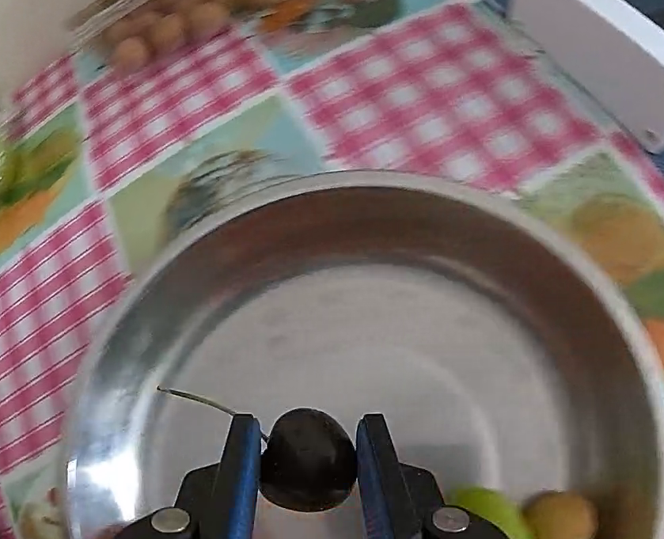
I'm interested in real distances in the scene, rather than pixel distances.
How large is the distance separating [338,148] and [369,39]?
7.9cm

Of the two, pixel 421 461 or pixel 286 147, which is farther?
pixel 286 147

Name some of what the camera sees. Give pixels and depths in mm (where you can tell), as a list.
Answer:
- steel bowl (385,252): 198 mm
- small brownish fruit (563,518): 132 mm
- white box (614,55): 187 mm
- dark plum (309,466): 113 mm
- green fruit (491,514)

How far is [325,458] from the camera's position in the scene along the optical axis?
11.4cm

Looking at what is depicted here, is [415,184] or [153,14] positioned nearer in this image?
[415,184]

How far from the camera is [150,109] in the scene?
0.273 m

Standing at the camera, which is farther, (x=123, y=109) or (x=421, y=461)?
(x=123, y=109)

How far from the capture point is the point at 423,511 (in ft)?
0.272

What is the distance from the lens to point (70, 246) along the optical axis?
247 millimetres

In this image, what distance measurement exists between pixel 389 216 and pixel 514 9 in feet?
0.512

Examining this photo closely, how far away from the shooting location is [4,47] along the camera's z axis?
313 mm

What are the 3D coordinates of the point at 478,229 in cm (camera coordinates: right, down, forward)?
(5.5, -1.5, 17.6)

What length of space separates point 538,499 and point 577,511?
0.062 feet

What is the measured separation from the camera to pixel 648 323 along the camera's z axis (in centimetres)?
17.0

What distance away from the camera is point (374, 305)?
0.645ft

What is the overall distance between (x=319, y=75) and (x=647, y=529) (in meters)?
0.258

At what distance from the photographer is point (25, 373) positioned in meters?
0.223

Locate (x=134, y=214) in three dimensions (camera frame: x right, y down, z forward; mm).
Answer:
(-106, -31, 245)
